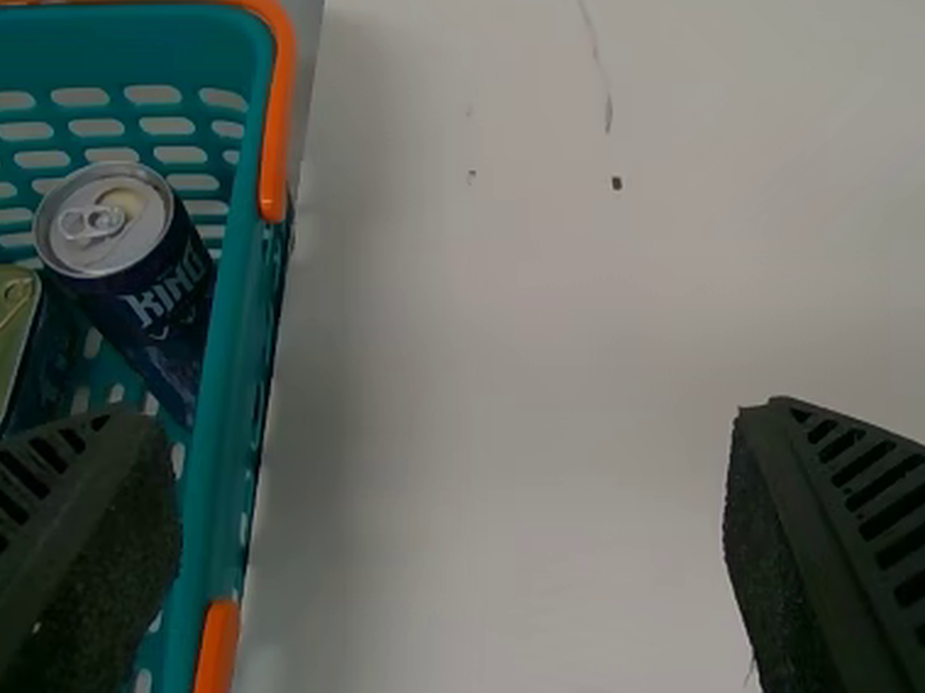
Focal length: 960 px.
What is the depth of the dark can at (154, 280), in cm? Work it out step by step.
Real size ≈ 5.3 cm
Edge pixels: (97, 326), (202, 242)
Apparent size = √((202 − 97)² + (326 − 242)²) = 134 px
Depth = focal length × real size / apparent size = 960 × 5.3 / 134 = 38.0 cm
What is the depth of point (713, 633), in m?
0.302
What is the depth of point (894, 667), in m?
0.077
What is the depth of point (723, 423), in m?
0.334
